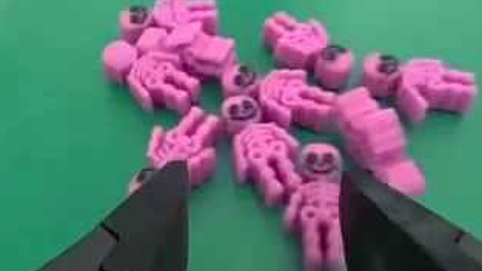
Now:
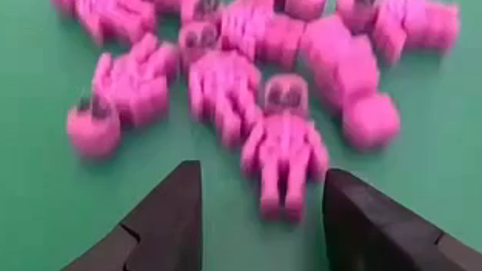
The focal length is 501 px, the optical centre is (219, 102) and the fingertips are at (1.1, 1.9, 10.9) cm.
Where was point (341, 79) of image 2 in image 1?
[369, 143]
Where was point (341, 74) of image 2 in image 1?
[369, 139]
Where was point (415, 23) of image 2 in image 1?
[434, 91]
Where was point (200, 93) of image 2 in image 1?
[244, 161]
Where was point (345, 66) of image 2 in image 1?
[373, 132]
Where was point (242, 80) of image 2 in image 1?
[281, 150]
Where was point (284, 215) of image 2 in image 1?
out of view
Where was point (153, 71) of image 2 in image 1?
[201, 142]
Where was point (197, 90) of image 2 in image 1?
[242, 158]
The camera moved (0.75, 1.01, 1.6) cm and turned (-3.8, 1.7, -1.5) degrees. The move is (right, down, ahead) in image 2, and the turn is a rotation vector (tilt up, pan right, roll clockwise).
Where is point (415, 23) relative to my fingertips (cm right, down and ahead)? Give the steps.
In image 1: (434, 91)
Lens distortion: small
With the camera's turn undone = (434, 91) rotated by (3.8, -1.7, 1.5) degrees = (418, 63)
Shift in y = 63 - 23 = 40 px
Pixels from centre = 63 - 102 = -39 px
Depth = (focal length · move down - pixels from centre · move ahead) / shift = (501 · 1.01 - (-39) · 1.6) / 40 = (506.01 - (-62.4)) / 40 = 568.41 / 40 = 14.2 cm
Right of the camera = (x - centre x) · depth / focal length = (415 - 219) · 14.2 / 501 = 5.6 cm
Down from the camera = (y - centre y) · depth / focal length = (23 - 102) · 14.2 / 501 = -2.2 cm
Offset = (right, down, depth) - fingertips = (5.6, -2.2, 14.2) - (1.1, 1.9, 10.9) = (4.5, -4.1, 3.3) cm
Would the fingertips close on that exact spot? no
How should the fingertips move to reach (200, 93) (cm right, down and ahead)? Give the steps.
In image 1: (244, 161)
Lens distortion: small
With the camera's turn undone = (244, 161) rotated by (3.8, -1.7, 1.5) degrees = (228, 128)
Shift in y = 128 - 93 = 35 px
Pixels from centre = 128 - 102 = 26 px
Depth = (focal length · move down - pixels from centre · move ahead) / shift = (501 · 1.01 - 26 · 1.6) / 35 = (506.01 - 41.6) / 35 = 464.41 / 35 = 13.3 cm
Right of the camera = (x - centre x) · depth / focal length = (200 - 219) · 13.3 / 501 = -0.5 cm
Down from the camera = (y - centre y) · depth / focal length = (93 - 102) · 13.3 / 501 = -0.2 cm
Offset = (right, down, depth) - fingertips = (-0.5, -0.2, 13.3) - (1.1, 1.9, 10.9) = (-1.6, -2.1, 2.4) cm
Would the fingertips close on that exact spot? no
